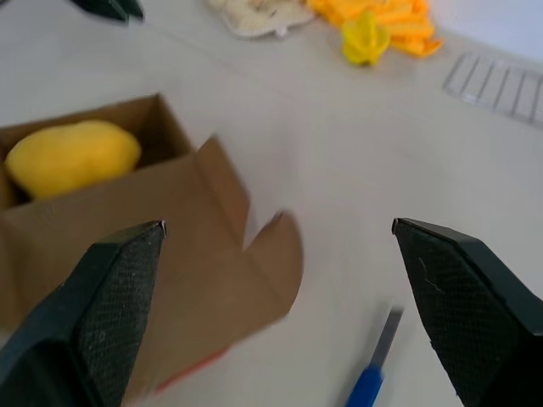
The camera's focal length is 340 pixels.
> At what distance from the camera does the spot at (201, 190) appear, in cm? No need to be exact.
25cm
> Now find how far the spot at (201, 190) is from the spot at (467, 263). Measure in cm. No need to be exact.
20cm
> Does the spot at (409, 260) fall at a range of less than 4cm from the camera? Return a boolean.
false
